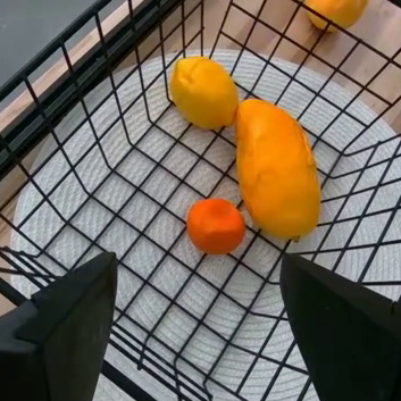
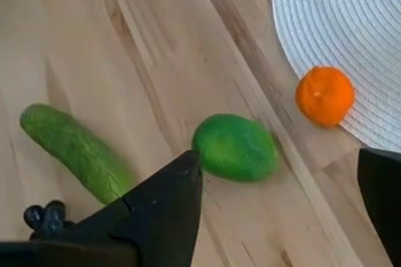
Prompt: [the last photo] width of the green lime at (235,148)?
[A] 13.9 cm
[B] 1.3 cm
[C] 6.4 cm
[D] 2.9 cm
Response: [C]

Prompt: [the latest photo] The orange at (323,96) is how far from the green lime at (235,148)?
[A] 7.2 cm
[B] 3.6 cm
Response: [A]

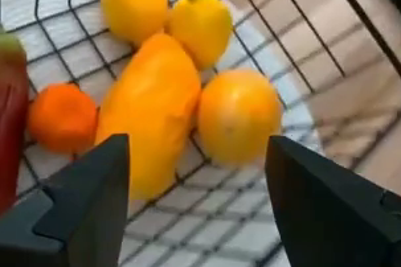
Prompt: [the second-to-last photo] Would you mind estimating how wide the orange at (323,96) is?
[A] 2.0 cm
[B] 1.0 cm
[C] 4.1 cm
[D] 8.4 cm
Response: [C]

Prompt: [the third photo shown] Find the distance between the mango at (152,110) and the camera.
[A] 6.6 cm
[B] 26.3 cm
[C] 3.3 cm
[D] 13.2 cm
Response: [B]

